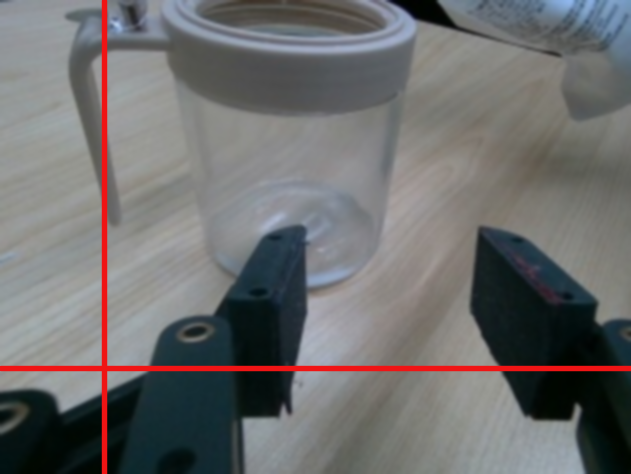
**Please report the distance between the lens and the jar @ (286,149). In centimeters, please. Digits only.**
13.0

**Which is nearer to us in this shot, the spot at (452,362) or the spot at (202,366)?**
spot at (202,366)

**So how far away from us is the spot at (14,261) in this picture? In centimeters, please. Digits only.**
17.8

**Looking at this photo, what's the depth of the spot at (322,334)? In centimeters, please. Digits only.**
15.5

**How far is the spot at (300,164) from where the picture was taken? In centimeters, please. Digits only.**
13.5

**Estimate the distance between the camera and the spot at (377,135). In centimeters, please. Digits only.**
13.7

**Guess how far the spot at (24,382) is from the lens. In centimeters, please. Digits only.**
14.0

